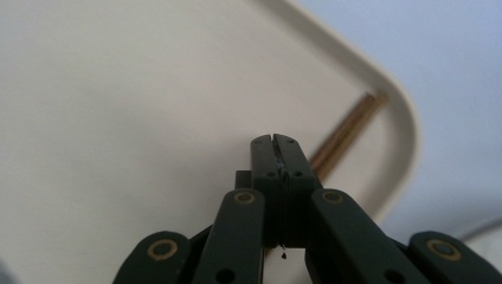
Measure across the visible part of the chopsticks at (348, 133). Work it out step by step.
Real span ~ 1.0 cm
Edges: (338, 125), (356, 139)
Apparent span = sqrt((356 - 338)**2 + (139 - 125)**2) = 23 px
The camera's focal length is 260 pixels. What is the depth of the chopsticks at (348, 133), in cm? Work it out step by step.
Depth = focal length * real span / apparent span = 260 * 1.0 / 23 = 11.3 cm
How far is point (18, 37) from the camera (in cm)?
12.4
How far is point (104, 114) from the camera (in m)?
0.12
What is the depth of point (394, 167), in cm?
11.7
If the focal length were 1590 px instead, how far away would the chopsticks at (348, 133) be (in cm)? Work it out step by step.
Depth = focal length * real span / apparent span = 1590 * 1.0 / 23 = 69.1 cm
